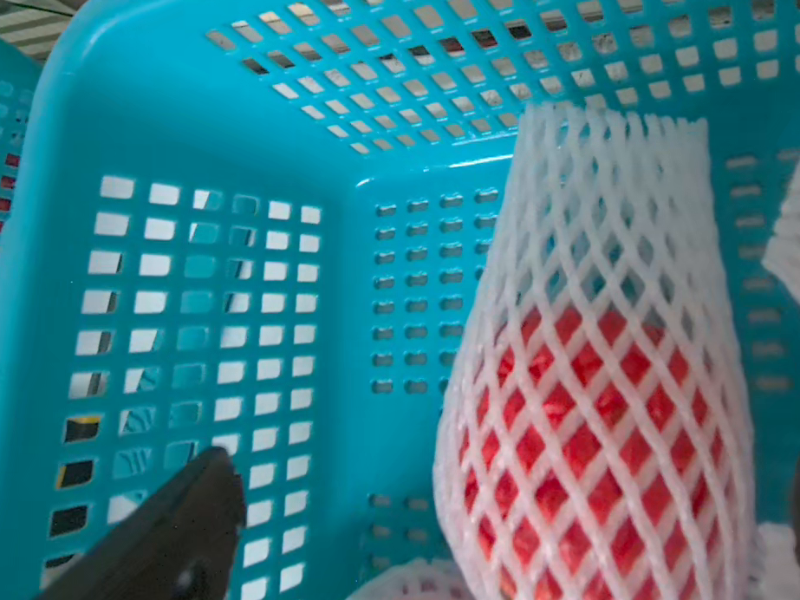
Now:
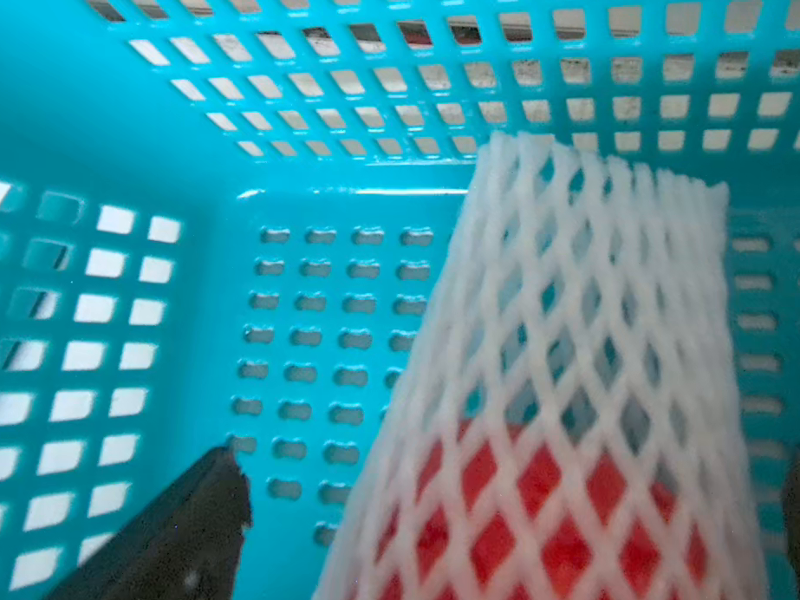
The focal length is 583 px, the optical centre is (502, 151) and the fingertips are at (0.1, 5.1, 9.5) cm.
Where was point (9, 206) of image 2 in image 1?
[215, 206]
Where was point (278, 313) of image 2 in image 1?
[395, 265]
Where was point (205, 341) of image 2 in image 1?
[348, 291]
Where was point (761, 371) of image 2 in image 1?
[754, 257]
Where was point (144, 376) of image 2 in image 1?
[312, 317]
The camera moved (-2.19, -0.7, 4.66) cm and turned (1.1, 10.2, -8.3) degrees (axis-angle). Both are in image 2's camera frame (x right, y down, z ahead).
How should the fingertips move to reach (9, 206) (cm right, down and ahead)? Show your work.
Same point in image 1: (215, 206)
Lens distortion: small
Corrected for the turn = (215, 206) rotated by (-1.1, -10.2, 8.3) degrees = (65, 169)
Parallax in x = 65 - 9 = 56 px
Pixels from centre = 65 - 502 = -437 px
Depth = (focal length * move right - pixels from centre * move ahead) / parallax = (583 * (-2.19) - (-437) * 4.66) / 56 = (-1276.77 - (-2036.42)) / 56 = 759.65 / 56 = 13.6 cm
Right of the camera = (x - centre x) * depth / focal length = (9 - 502) * 13.6 / 583 = -11.5 cm
Down from the camera = (y - centre y) * depth / focal length = (206 - 151) * 13.6 / 583 = 1.3 cm
Offset = (right, down, depth) - fingertips = (-11.5, 1.3, 13.6) - (0.1, 5.1, 9.5) = (-11.6, -3.8, 4.1) cm
Between the fingers? no
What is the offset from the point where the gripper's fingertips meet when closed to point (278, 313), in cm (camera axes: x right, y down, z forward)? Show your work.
Same point in image 1: (395, 265)
Lens distortion: small
Corrected for the turn = (395, 265) rotated by (-1.1, -10.2, 8.3) degrees = (265, 258)
Parallax in y = 258 - 313 = -55 px
Pixels from centre = 258 - 151 = 107 px
Depth = (focal length * move down - pixels from centre * move ahead) / parallax = (583 * (-0.7) - 107 * 4.66) / (-55) = (-408.1 - 498.62) / (-55) = -906.72 / (-55) = 16.5 cm
Right of the camera: about -6.3 cm
Down from the camera: about 4.3 cm
Offset = (right, down, depth) - fingertips = (-6.3, 4.3, 16.5) - (0.1, 5.1, 9.5) = (-6.4, -0.8, 7.0) cm
Between the fingers? no
